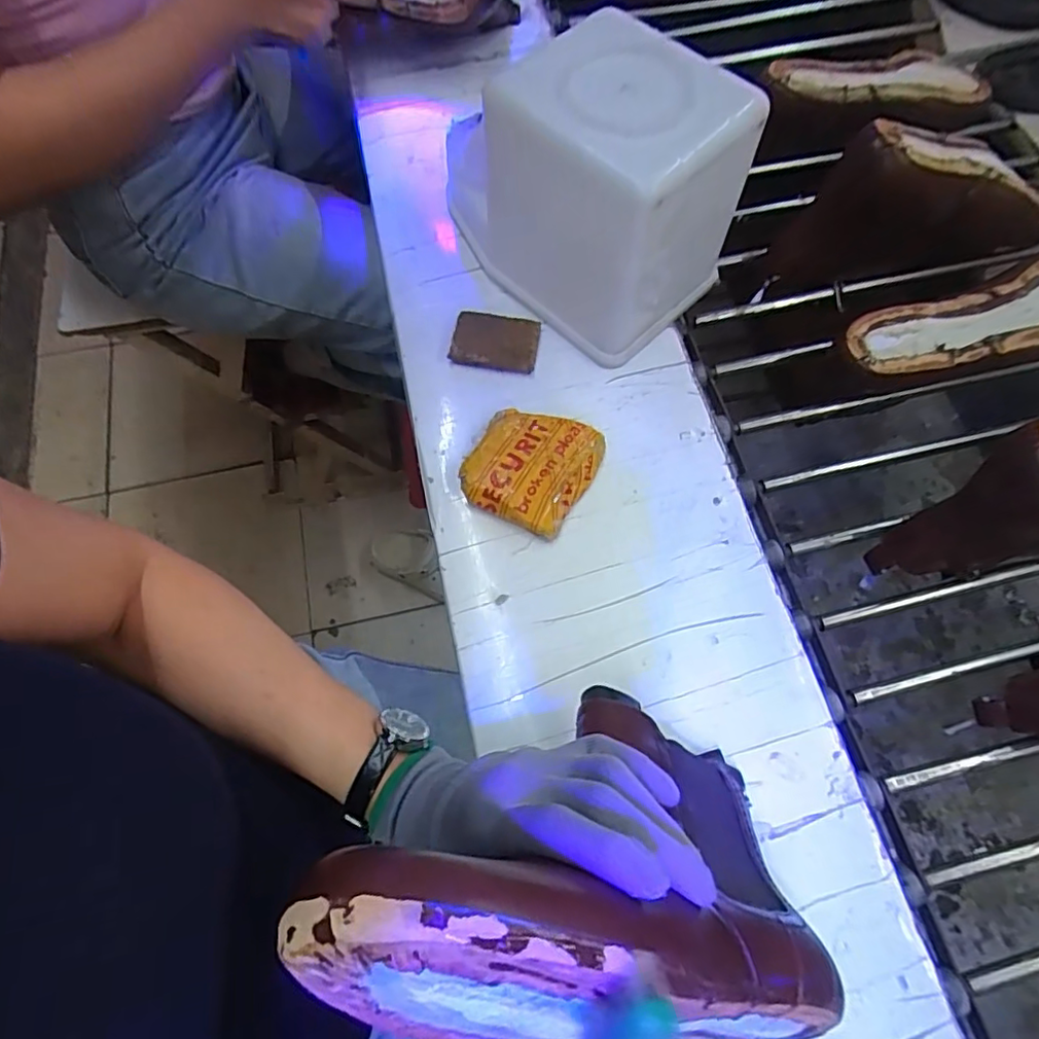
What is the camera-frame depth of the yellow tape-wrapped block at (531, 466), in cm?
45.7
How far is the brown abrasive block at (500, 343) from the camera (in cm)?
50.6
